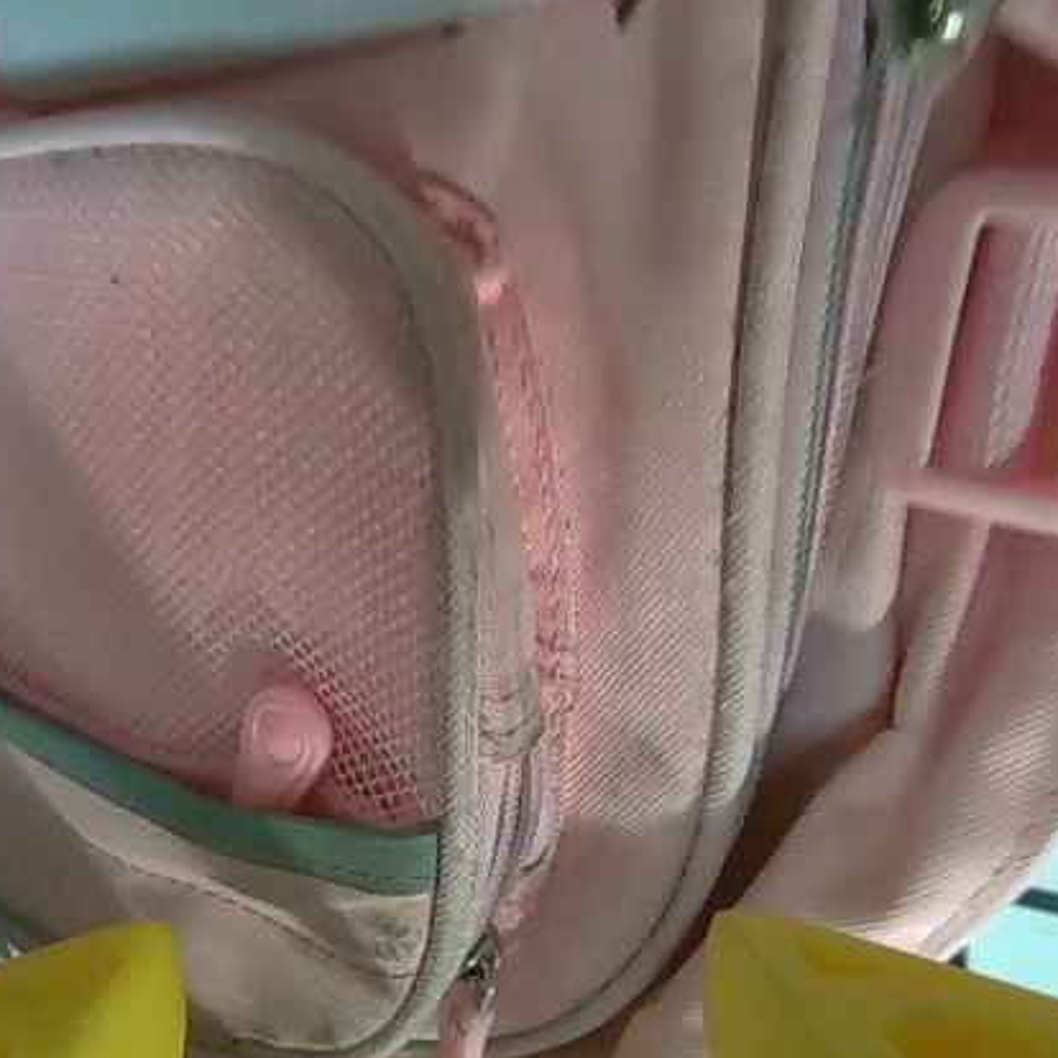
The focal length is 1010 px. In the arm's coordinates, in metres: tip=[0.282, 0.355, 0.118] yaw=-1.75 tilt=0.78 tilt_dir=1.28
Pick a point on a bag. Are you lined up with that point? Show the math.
Bag: at (379, 525)
Spot straight below the gripper: (743, 743)
Offset right in the image ≈ -0.037 m
Offset up in the image ≈ 0.029 m
Image right, in the arm's axes = (cos(yaw), sin(yaw)) = (cos(-1.75), sin(-1.75)) = (-0.178, -0.984)
Image up, in the arm's axes = (-sin(yaw), cos(yaw)) = (0.984, -0.178)
Move = offset right × image right + offset up × image up = -0.037 × (-0.178, -0.984) + 0.029 × (0.984, -0.178) = (0.035, 0.031) m
Goal = tip + move = (0.282, 0.355) + (0.035, 0.031) = (0.317, 0.386) m
Length of the move = √(0.035² + 0.031²) = 0.047 m
Lined up (within 0.02 m)? 0.047 ≥ 0.02, so no
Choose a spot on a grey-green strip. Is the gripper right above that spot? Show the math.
Grey-green strip: at (392, 865)
Spot straight below the gripper: (743, 743)
Offset right in the image ≈ -0.031 m
Offset up in the image ≈ -0.017 m
Image right, in the arm's axes = (cos(yaw), sin(yaw)) = (cos(-1.75), sin(-1.75)) = (-0.178, -0.984)
Image up, in the arm's axes = (-sin(yaw), cos(yaw)) = (0.984, -0.178)
Move = offset right × image right + offset up × image up = -0.031 × (-0.178, -0.984) + (-0.017) × (0.984, -0.178) = (-0.011, 0.034) m
Goal = tip + move = (0.282, 0.355) + (-0.011, 0.034) = (0.271, 0.389) m
Length of the move = √((-0.011)² + 0.034²) = 0.036 m
Lined up (within 0.02 m)? 0.036 ≥ 0.02, so no
